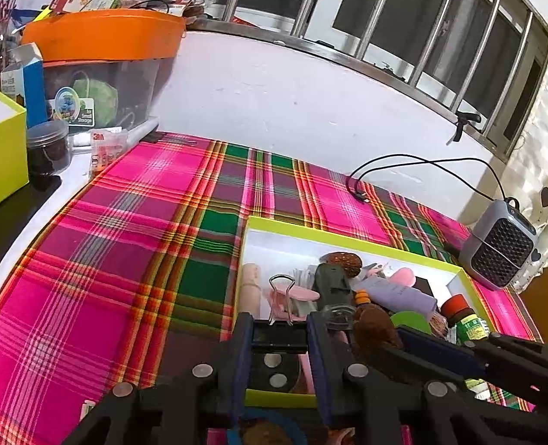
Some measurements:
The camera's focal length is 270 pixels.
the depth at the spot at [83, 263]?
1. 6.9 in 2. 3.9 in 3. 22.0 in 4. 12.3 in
1
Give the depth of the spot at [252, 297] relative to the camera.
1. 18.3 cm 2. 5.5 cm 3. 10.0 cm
1
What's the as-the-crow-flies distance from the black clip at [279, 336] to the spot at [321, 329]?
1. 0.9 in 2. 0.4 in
1
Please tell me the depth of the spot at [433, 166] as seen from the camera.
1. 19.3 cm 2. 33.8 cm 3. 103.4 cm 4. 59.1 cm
4
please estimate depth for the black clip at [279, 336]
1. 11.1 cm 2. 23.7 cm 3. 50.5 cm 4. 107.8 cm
1
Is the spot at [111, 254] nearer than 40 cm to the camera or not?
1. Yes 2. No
1
